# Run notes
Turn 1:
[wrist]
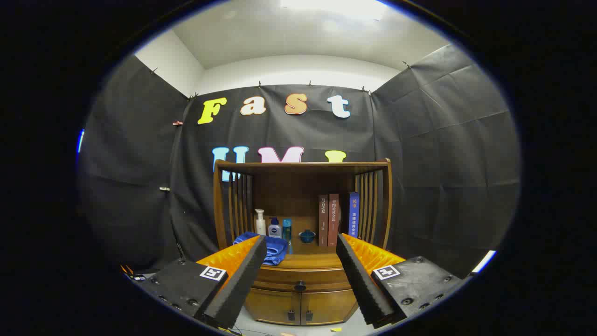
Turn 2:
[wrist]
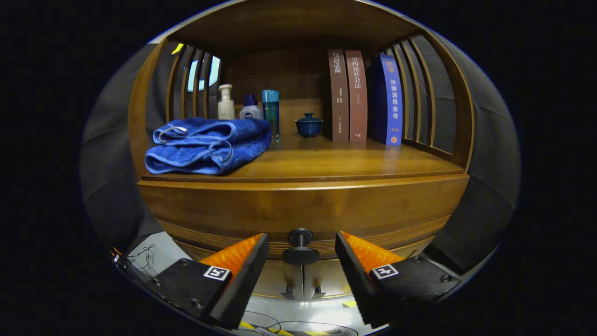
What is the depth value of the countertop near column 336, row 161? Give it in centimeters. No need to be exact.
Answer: 19 cm
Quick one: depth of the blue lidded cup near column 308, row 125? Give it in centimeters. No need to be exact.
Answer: 34 cm
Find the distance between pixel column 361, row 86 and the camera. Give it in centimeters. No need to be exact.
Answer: 26 cm
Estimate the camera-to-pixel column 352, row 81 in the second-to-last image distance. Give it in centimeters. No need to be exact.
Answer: 137 cm
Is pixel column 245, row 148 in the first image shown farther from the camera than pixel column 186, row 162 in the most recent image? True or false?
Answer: True
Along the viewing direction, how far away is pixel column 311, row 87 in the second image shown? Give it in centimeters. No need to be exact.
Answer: 40 cm
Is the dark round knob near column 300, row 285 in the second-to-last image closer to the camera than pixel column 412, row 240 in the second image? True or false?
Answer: False
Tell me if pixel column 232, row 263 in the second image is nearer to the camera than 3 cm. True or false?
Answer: False
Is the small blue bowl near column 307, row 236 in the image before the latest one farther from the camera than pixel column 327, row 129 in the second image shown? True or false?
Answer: True
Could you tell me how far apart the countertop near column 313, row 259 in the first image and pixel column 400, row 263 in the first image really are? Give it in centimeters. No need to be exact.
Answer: 49 cm
